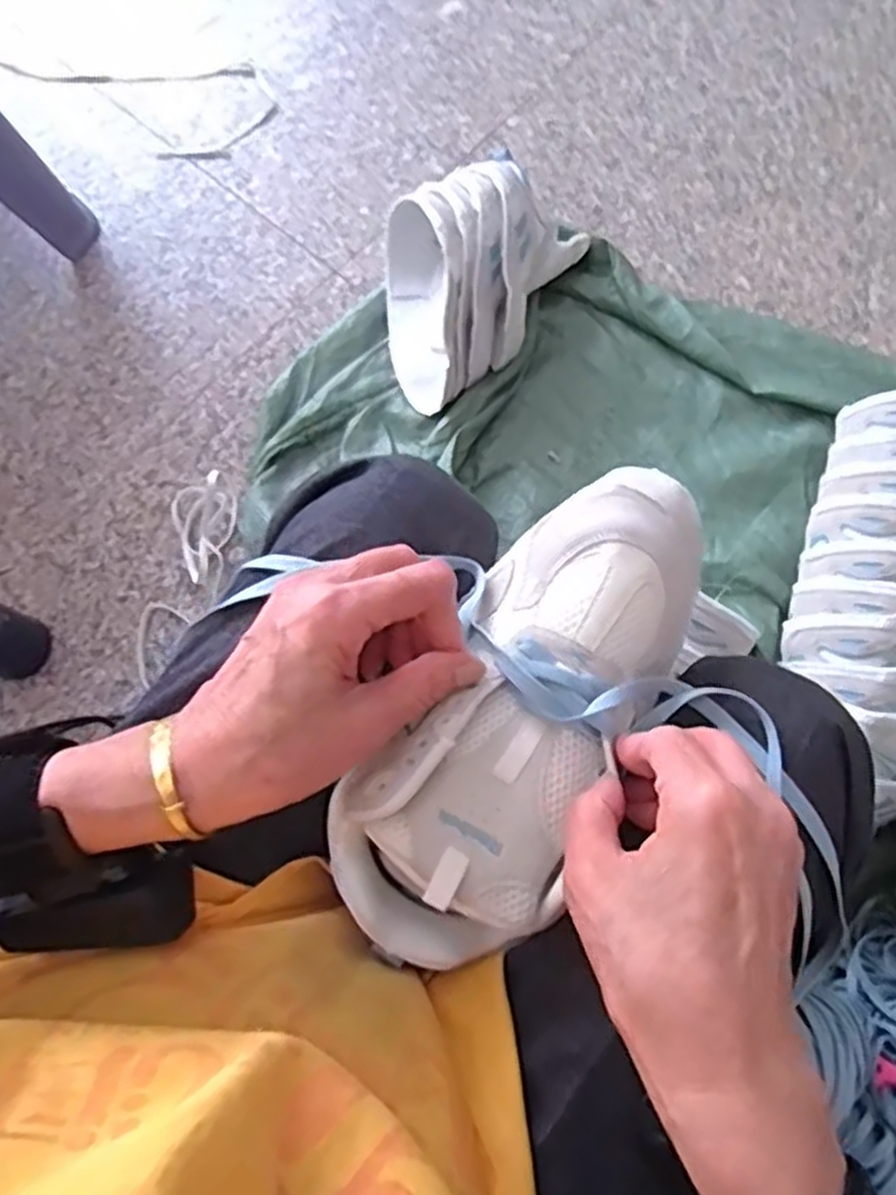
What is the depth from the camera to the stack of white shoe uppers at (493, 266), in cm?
90.3
